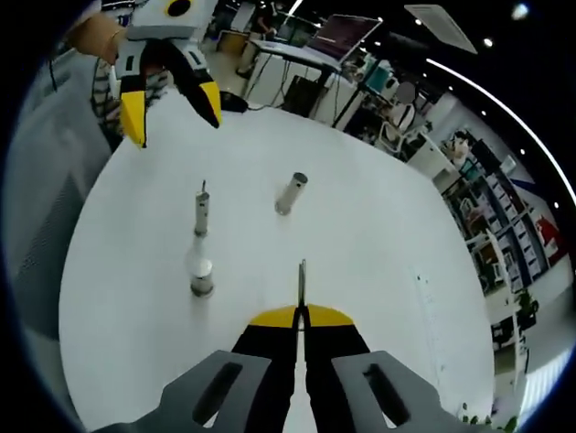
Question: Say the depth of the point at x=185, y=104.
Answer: Maybe 356mm.

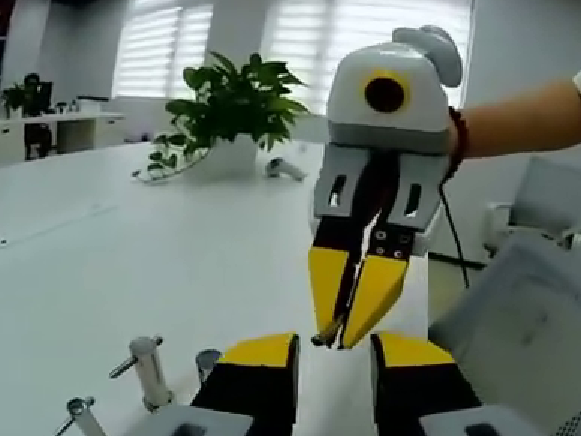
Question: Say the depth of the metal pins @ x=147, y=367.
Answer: Maybe 183mm.

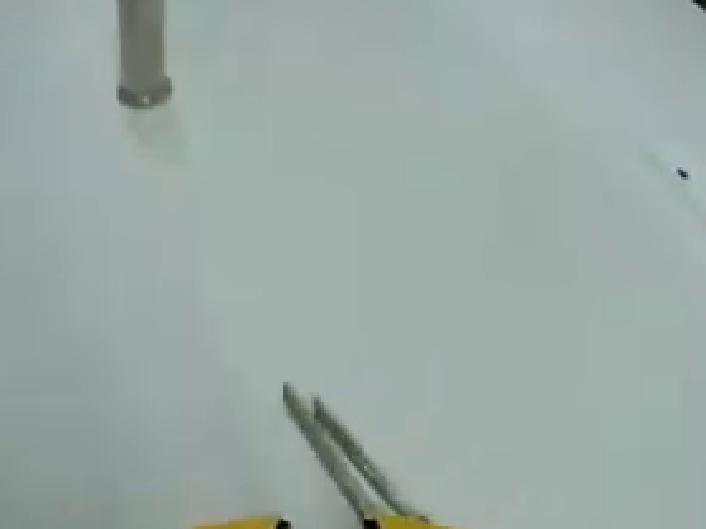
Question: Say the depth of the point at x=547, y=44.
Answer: Maybe 359mm.

